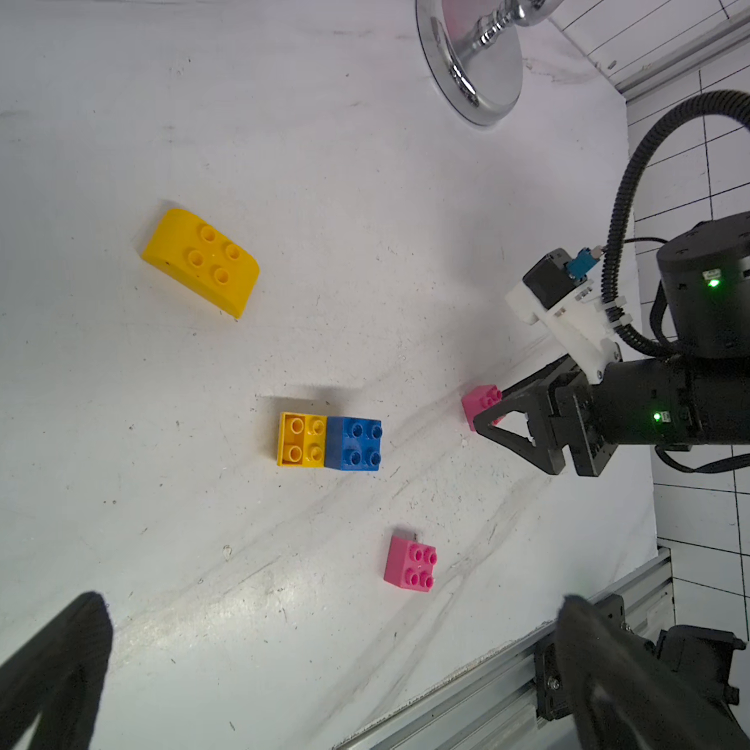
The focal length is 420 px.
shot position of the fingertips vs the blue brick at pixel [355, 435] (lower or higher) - lower
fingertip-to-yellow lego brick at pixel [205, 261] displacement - 74 mm left, then 35 mm up, then 178 mm forward
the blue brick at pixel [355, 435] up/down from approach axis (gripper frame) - 65 mm down
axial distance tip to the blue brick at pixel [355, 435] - 161 mm
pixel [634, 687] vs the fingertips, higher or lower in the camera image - lower
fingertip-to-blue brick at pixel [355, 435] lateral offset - 12 mm right
